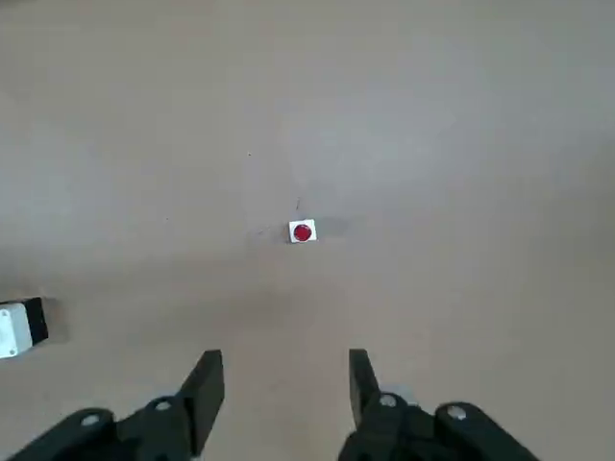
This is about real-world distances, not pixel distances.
The distance separating the spot at [106, 296] and the spot at [535, 21] is roughly 789 millimeters.
The distance from the spot at [455, 19] to the spot at [299, 306] is 500 millimeters.
Measured from the camera, the spot at [253, 411] is 612 millimeters away.
The image puts the spot at [446, 72] at a depth of 562 millimeters.
As far as I can tell, the spot at [432, 25] is 555 millimeters from the camera.
The camera is separated from the spot at [299, 306] by 596 millimeters.
The distance from the camera to the spot at [455, 19] comes out to 555 millimeters.
